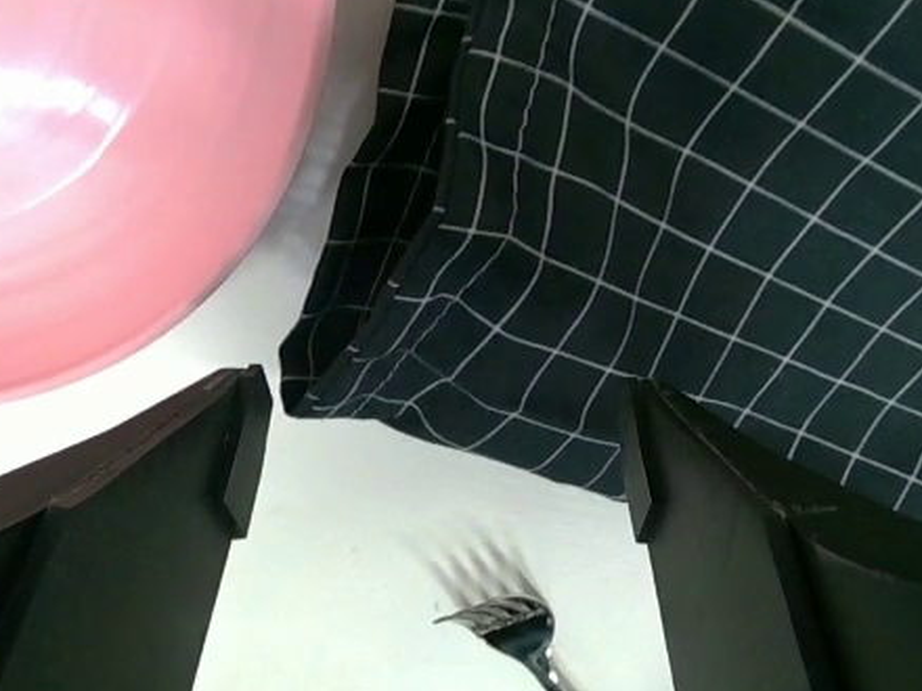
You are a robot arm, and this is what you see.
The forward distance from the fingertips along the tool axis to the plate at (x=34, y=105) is 51 mm.
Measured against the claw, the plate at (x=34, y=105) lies left.
